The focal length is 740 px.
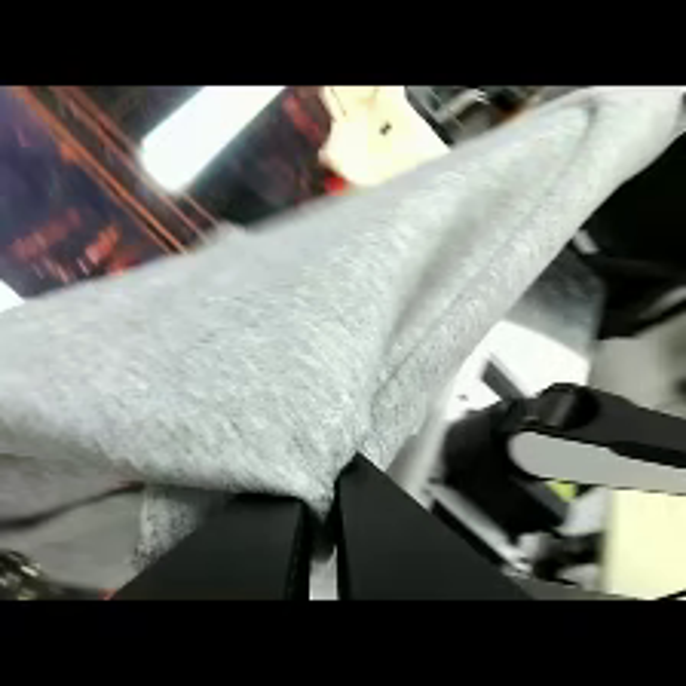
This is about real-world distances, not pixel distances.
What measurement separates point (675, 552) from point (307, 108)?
71.0 centimetres

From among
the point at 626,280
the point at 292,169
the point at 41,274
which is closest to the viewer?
the point at 41,274

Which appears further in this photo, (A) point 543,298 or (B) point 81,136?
(A) point 543,298

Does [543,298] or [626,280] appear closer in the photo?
[543,298]

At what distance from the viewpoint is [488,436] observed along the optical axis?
733mm

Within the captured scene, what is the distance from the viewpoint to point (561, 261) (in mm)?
1128

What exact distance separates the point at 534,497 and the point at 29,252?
0.52 metres

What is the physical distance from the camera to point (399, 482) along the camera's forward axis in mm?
753

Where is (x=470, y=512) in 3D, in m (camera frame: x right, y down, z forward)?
(0.157, 0.166, 0.768)

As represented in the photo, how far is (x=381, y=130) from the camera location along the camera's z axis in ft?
3.03

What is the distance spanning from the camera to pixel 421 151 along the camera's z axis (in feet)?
3.11

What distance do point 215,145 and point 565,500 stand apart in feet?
1.69

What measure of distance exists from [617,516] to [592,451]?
260 millimetres

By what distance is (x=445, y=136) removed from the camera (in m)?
1.03

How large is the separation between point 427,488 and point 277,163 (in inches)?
15.40

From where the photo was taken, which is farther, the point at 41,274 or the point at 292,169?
the point at 292,169

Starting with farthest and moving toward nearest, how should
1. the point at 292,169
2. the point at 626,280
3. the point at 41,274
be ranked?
1. the point at 626,280
2. the point at 292,169
3. the point at 41,274

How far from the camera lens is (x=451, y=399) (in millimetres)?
830

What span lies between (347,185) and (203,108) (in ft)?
0.63

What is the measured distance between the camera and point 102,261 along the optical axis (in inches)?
25.45

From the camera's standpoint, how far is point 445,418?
0.81 m

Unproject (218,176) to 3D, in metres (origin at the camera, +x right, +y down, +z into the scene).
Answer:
(-0.105, -0.186, 0.765)

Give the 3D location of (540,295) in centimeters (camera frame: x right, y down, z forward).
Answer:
(31.8, -8.5, 106.1)
